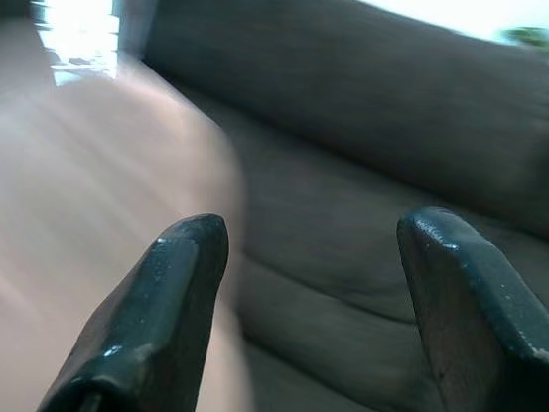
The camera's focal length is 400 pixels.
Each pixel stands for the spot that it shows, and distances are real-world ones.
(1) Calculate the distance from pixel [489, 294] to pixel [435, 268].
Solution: About 0.018 m apart.
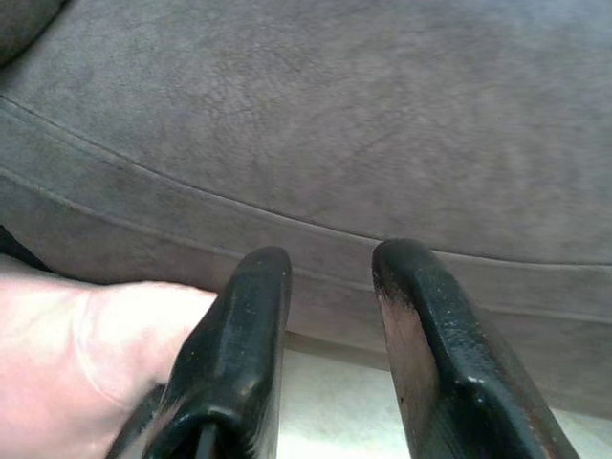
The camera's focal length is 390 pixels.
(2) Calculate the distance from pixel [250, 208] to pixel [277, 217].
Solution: About 0.017 m apart.
